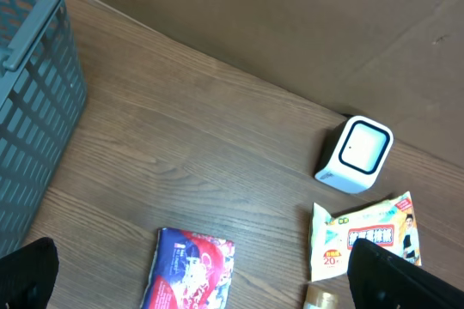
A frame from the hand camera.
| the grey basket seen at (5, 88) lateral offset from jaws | Left 6.9 inches. |
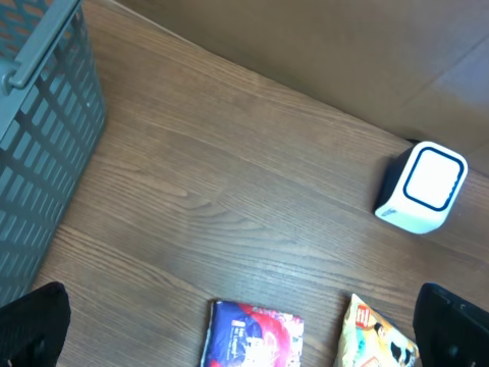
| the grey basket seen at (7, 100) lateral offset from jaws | Left 7.0 inches. |
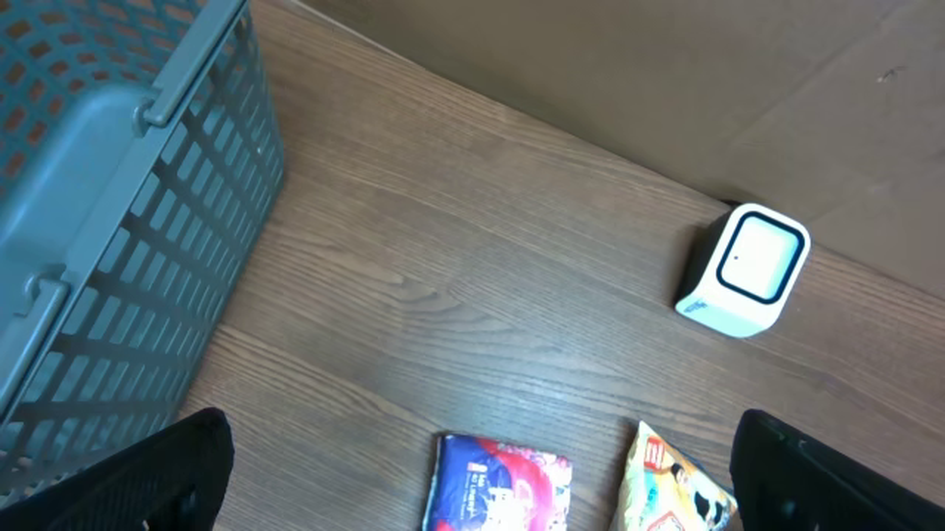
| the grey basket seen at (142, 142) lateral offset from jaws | Left 7.0 inches. |
